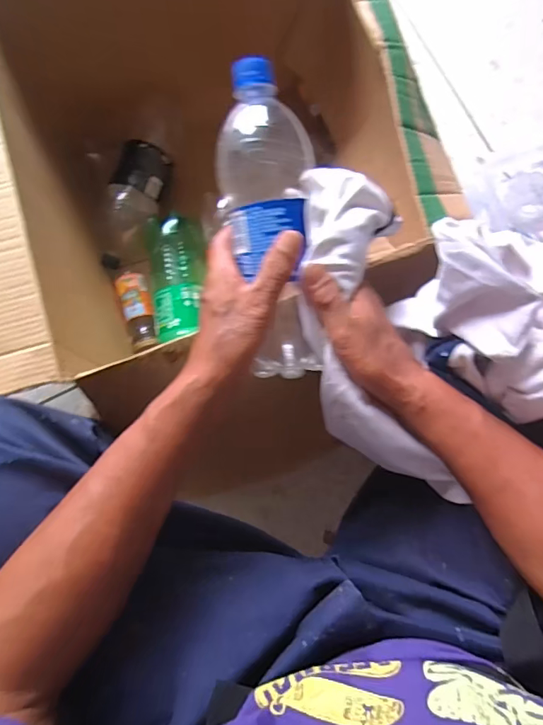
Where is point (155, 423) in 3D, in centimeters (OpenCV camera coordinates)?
(-8.3, 4.3, 32.0)

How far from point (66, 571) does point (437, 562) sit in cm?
30.5

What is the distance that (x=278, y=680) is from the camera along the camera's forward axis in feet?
1.065

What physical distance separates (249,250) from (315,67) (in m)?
0.608

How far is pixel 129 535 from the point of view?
1.011 feet

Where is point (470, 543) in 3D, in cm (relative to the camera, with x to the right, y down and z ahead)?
(17.2, 15.6, 38.9)

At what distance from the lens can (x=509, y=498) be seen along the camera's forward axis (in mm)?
322

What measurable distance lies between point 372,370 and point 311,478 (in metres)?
0.483

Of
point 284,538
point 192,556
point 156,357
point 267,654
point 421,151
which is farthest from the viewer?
point 284,538

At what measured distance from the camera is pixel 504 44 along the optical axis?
956mm

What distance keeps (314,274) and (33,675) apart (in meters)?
0.316

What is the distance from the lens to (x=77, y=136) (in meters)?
0.845

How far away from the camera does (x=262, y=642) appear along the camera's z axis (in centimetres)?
35.7

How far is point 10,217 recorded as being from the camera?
19.34 inches

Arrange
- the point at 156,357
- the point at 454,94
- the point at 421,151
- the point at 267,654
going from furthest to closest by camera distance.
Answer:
the point at 454,94 → the point at 421,151 → the point at 156,357 → the point at 267,654

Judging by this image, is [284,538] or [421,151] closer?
[421,151]

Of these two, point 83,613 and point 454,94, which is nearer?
point 83,613

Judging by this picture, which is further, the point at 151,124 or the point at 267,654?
the point at 151,124

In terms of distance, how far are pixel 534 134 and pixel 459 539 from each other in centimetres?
89.4

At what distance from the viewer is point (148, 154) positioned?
0.805m

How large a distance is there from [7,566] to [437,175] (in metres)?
0.623

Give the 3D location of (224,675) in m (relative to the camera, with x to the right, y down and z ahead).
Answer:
(-0.036, 0.239, 0.343)

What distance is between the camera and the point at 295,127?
0.368 m
